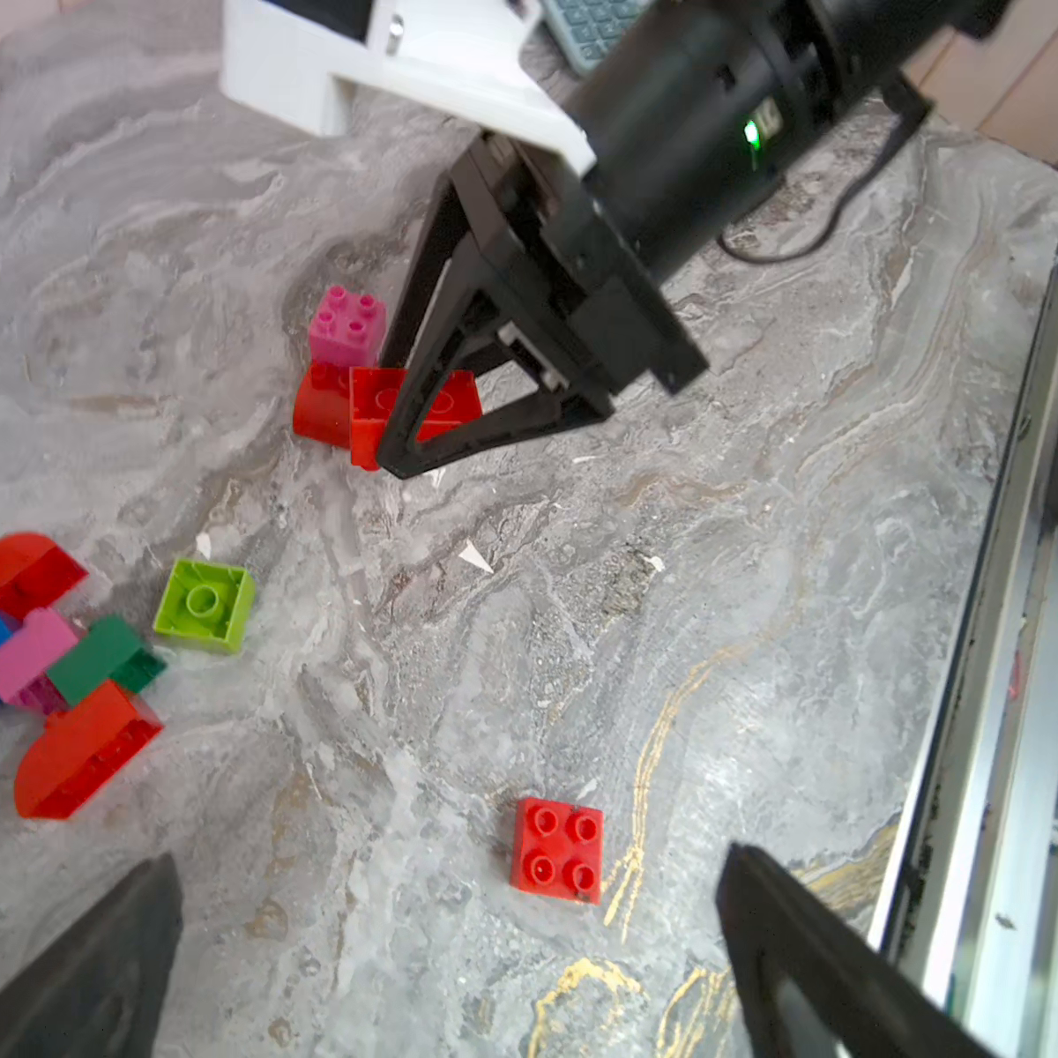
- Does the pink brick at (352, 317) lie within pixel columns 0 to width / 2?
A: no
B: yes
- B
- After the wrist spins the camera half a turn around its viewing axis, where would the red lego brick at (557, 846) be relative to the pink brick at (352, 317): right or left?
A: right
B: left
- B
